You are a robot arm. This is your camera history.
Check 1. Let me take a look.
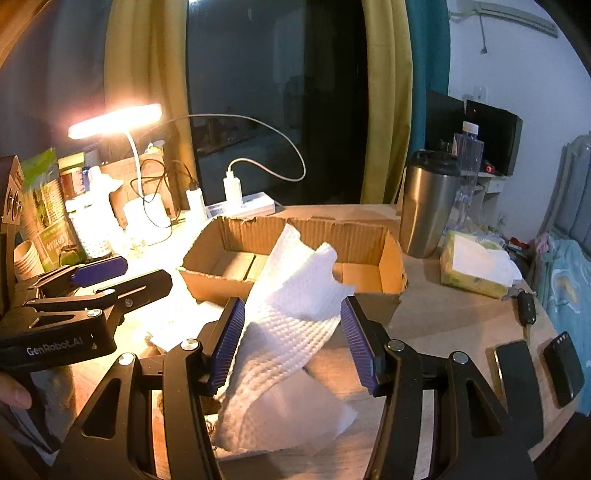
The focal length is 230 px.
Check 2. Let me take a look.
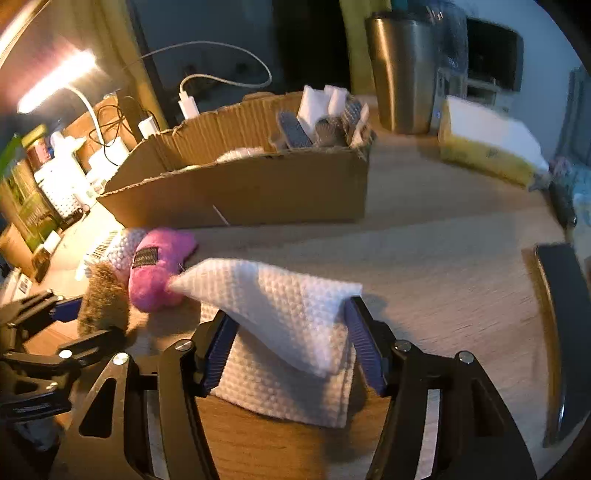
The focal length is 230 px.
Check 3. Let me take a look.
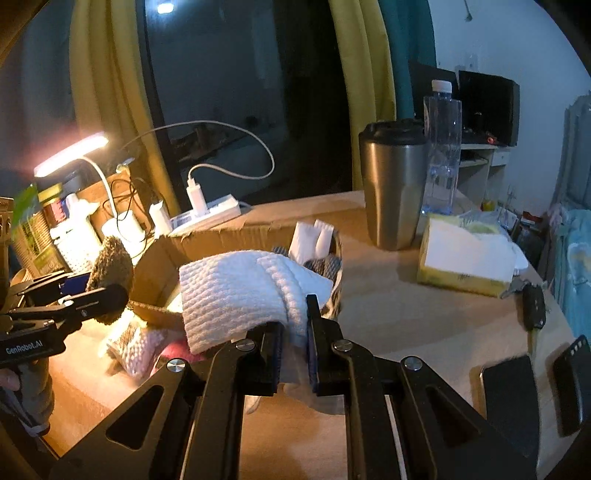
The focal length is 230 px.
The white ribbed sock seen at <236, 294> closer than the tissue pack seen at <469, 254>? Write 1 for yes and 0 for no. 1
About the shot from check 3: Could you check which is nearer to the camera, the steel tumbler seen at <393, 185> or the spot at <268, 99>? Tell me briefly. The steel tumbler seen at <393, 185> sits closer.
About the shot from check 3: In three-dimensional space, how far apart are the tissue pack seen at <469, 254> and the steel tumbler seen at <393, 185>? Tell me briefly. Best guess: 0.121 meters.
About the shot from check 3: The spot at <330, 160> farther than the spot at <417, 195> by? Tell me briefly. Roughly 0.664 meters farther from the camera.
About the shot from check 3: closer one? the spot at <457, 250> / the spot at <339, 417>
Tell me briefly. It looks like the spot at <339, 417> is nearer.
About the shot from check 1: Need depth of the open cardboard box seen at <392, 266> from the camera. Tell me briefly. About 0.265 meters from the camera.
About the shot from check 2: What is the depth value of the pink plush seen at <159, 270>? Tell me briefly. Looks like 0.143 meters.
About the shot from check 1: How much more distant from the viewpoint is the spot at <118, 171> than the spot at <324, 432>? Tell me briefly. Approximately 0.225 meters.
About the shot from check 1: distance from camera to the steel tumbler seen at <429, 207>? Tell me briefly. About 0.291 meters from the camera.
